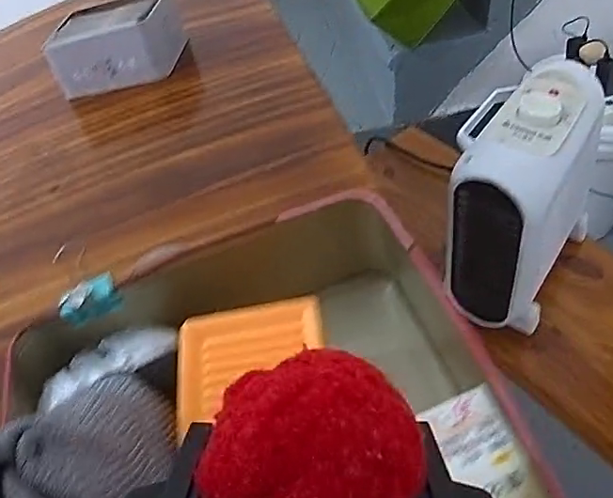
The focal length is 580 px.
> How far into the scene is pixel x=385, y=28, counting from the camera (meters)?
approximately 1.09 m
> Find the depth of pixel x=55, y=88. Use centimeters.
approximately 51 cm
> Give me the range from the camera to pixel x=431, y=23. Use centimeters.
approximately 109 cm
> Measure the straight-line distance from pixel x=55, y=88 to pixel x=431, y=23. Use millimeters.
approximately 814 mm
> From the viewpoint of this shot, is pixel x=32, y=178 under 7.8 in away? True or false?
false
